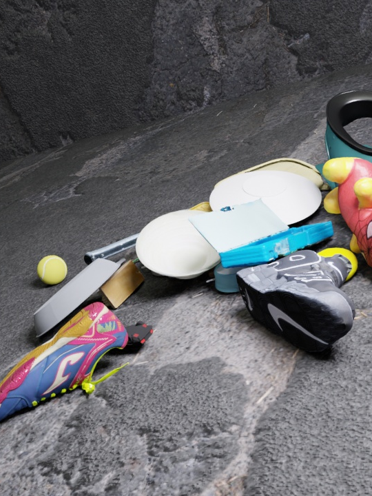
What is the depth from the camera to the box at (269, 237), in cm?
110.3
